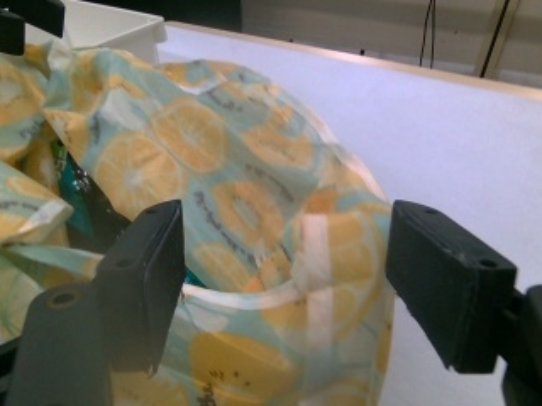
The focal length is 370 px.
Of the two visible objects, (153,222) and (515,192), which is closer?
(153,222)

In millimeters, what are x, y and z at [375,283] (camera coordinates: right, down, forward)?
(29, 22, 103)

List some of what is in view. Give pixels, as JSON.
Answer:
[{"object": "bag", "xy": [266, 212]}]

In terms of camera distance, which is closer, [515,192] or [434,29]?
[515,192]

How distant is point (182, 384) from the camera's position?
110 millimetres

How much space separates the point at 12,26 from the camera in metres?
0.205

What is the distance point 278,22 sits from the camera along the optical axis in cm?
166.7

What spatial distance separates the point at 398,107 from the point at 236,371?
1.107ft

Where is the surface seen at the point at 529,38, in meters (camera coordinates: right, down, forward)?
(0.859, -0.551, 1.262)

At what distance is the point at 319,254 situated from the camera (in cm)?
10.4

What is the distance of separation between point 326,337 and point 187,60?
20.15 inches

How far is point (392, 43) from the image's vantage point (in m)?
1.472

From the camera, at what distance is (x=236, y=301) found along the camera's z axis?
0.342ft

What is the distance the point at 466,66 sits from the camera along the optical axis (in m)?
1.402

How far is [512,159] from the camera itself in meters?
0.307

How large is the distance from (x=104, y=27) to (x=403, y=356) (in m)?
0.535

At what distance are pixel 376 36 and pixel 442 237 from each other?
160.7 cm

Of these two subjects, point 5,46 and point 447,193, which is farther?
point 447,193
